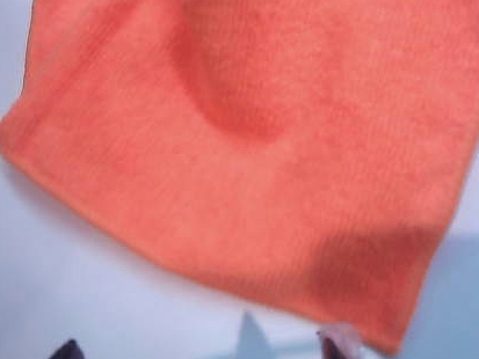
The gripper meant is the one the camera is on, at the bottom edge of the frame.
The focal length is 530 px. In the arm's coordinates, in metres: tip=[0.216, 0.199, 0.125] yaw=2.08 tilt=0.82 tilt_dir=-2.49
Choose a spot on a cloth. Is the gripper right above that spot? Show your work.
Cloth: at (282, 75)
Spot straight below the gripper: (269, 318)
Offset right in the picture ≈ 0.007 m
Offset up in the picture ≈ 0.078 m
Picture right, in the arm's axes = (cos(yaw), sin(yaw)) = (cos(2.08), sin(2.08)) = (-0.487, 0.873)
Picture up, in the arm's axes = (-sin(yaw), cos(yaw)) = (-0.873, -0.487)
Move = offset right × picture right + offset up × picture up = 0.007 × (-0.487, 0.873) + 0.078 × (-0.873, -0.487) = (-0.072, -0.032) m
New position = tip + move = (0.216, 0.199) + (-0.072, -0.032) = (0.144, 0.167) m
Distance to move = √((-0.072)² + (-0.032)²) = 0.079 m
Lined up (within 0.02 m)? 0.079 ≥ 0.02, so no
